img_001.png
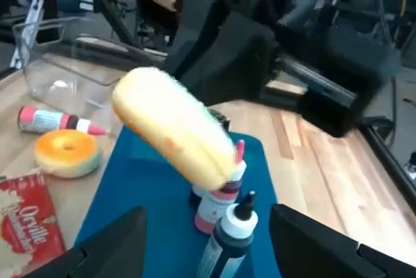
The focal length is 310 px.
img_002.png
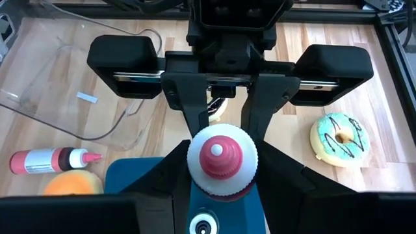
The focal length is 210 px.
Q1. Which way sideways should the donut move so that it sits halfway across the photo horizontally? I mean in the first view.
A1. Right

